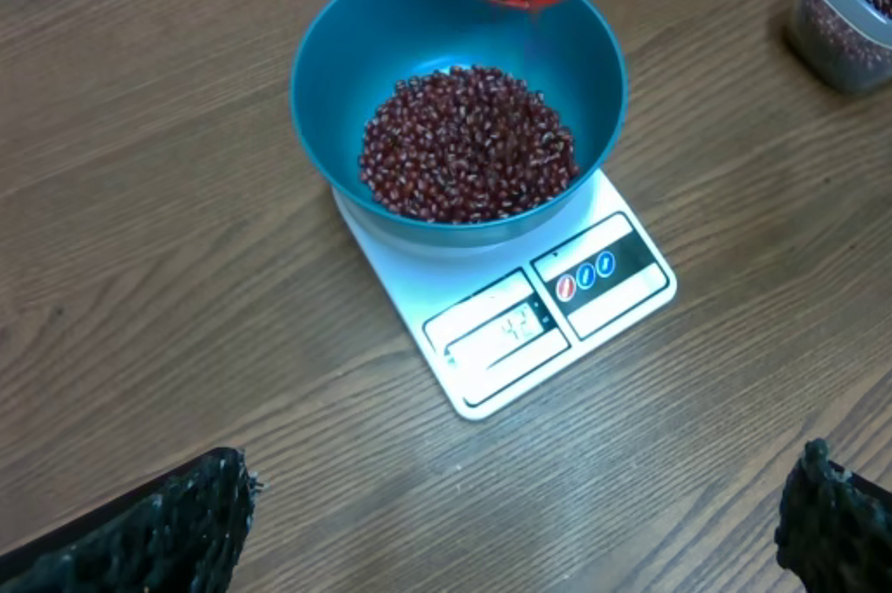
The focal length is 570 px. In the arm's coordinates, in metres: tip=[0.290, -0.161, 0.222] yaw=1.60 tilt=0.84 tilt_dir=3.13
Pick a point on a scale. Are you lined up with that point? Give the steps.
Scale: pixel (511, 306)
Where the gripper would land if lowered straight down: (504, 501)
Offset right in the picture ≈ 0.001 m
Offset up in the picture ≈ 0.106 m
Picture right, in the arm's axes = (cos(yaw), sin(yaw)) = (cos(1.60), sin(1.60)) = (-0.029, 1.000)
Picture up, in the arm's axes = (-sin(yaw), cos(yaw)) = (-1.000, -0.029)
Move = offset right · picture right + offset up · picture up = 0.001 · (-0.029, 1.000) + 0.106 · (-1.000, -0.029) = (-0.106, -0.002) m
New position = tip + move = (0.290, -0.161) + (-0.106, -0.002) = (0.184, -0.163) m
Distance to move = √((-0.106)² + (-0.002)²) = 0.106 m
Lined up (within 0.02 m)? 0.106 ≥ 0.02, so no
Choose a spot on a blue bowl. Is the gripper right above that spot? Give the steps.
Blue bowl: pixel (403, 28)
Where the gripper would land if lowered straight down: (504, 501)
Offset right in the picture ≈ -0.066 m
Offset up in the picture ≈ 0.260 m
Picture right, in the arm's axes = (cos(yaw), sin(yaw)) = (cos(1.60), sin(1.60)) = (-0.029, 1.000)
Picture up, in the arm's axes = (-sin(yaw), cos(yaw)) = (-1.000, -0.029)
Move = offset right · picture right + offset up · picture up = -0.066 · (-0.029, 1.000) + 0.260 · (-1.000, -0.029) = (-0.258, -0.074) m
New position = tip + move = (0.290, -0.161) + (-0.258, -0.074) = (0.032, -0.235) m
Distance to move = √((-0.258)² + (-0.074)²) = 0.268 m
Lined up (within 0.02 m)? 0.268 ≥ 0.02, so no
